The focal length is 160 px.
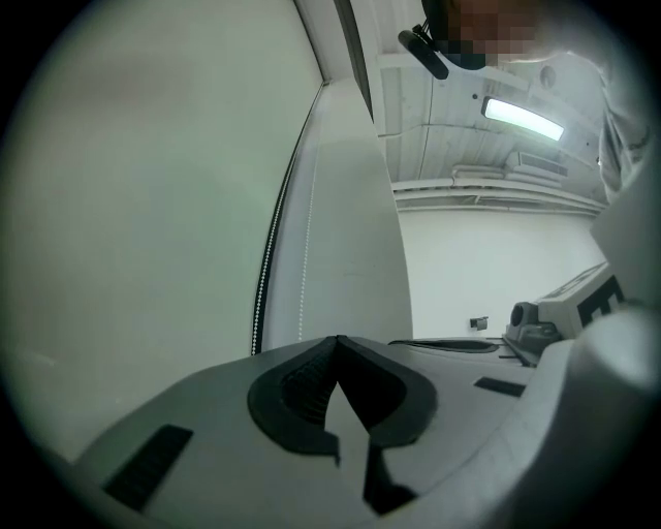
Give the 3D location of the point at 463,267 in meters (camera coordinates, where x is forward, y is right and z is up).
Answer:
(1.462, 1.485, -0.051)

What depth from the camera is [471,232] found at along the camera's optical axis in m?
1.550

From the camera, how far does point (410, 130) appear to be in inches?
44.67

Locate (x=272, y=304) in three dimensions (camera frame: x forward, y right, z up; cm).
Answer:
(24.1, -9.8, -6.8)

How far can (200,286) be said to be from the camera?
0.416 ft

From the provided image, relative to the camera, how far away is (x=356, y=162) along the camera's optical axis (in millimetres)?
297

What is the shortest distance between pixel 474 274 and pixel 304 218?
6.617 ft

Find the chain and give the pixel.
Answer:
(265,265)

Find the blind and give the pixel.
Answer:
[155, 186]

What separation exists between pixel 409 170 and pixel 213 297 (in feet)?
7.071

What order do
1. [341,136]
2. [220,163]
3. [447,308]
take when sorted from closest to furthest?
1. [220,163]
2. [341,136]
3. [447,308]

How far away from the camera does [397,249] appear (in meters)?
0.212

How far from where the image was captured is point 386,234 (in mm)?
224

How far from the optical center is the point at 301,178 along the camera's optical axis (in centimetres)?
32.9

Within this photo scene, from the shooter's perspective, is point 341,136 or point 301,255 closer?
point 301,255

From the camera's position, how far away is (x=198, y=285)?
0.125 metres

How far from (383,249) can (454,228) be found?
80.97 inches

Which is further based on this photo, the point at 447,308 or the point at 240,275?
the point at 447,308

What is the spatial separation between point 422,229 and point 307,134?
1.760 m
